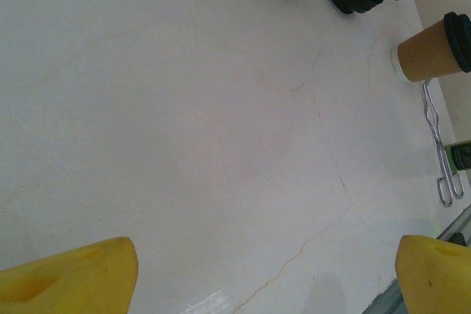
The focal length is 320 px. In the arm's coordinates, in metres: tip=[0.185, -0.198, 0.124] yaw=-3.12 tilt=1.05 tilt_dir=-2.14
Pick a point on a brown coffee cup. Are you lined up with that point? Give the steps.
Brown coffee cup: at (445, 49)
Spot straight below the gripper: (121, 254)
Error right in the picture: about 0.363 m
Error up in the picture: about 0.256 m
Picture right, in the arm's axes = (cos(yaw), sin(yaw)) = (cos(-3.12), sin(-3.12)) = (-1.000, -0.022)
Picture up, in the arm's axes = (-sin(yaw), cos(yaw)) = (0.022, -1.000)
Move = error right * picture right + error up * picture up = 0.363 * (-1.000, -0.022) + 0.256 * (0.022, -1.000) = (-0.357, -0.264) m
New position = tip + move = (0.185, -0.198) + (-0.357, -0.264) = (-0.172, -0.462) m
Distance to move = sqrt((-0.357)^2 + (-0.264)^2) = 0.444 m
Lined up (within 0.02 m)? 0.444 >= 0.02, so no
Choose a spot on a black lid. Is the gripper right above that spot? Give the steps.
Black lid: at (464, 40)
Spot straight below the gripper: (121, 254)
Error right in the picture: about 0.364 m
Error up in the picture: about 0.259 m
Picture right, in the arm's axes = (cos(yaw), sin(yaw)) = (cos(-3.12), sin(-3.12)) = (-1.000, -0.022)
Picture up, in the arm's axes = (-sin(yaw), cos(yaw)) = (0.022, -1.000)
Move = error right * picture right + error up * picture up = 0.364 * (-1.000, -0.022) + 0.259 * (0.022, -1.000) = (-0.358, -0.267) m
New position = tip + move = (0.185, -0.198) + (-0.358, -0.267) = (-0.173, -0.465) m
Distance to move = sqrt((-0.358)^2 + (-0.267)^2) = 0.447 m
Lined up (within 0.02 m)? 0.447 >= 0.02, so no
